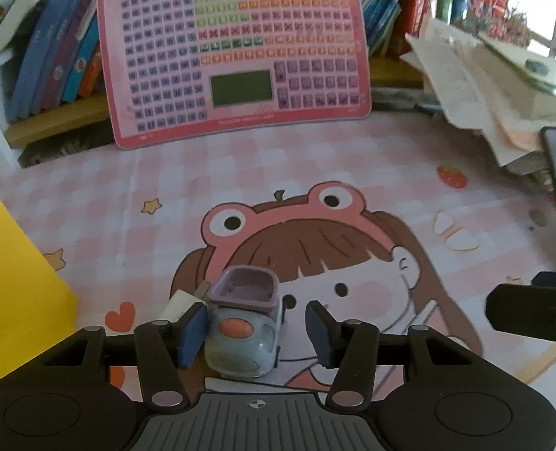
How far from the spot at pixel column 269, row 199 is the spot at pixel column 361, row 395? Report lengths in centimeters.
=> 21.6 cm
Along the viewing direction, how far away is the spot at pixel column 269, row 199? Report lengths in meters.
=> 0.267 m
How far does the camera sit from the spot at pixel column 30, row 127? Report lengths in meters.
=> 0.335 m
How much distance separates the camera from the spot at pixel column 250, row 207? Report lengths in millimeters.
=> 261 mm
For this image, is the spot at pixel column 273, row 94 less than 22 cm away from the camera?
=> No
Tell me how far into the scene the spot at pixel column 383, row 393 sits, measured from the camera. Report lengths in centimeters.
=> 15.5 cm
